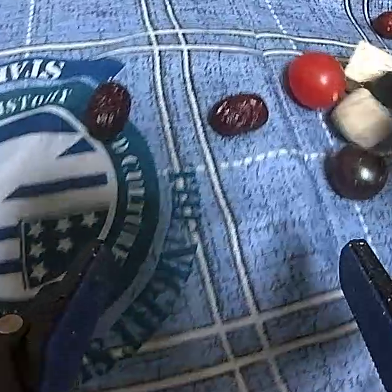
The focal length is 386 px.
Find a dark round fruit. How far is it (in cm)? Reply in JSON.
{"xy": [356, 172], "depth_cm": 16.7}
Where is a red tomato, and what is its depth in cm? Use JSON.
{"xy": [315, 79], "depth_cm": 18.9}
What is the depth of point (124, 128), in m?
0.168
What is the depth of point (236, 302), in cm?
13.7
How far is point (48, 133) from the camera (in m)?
0.156
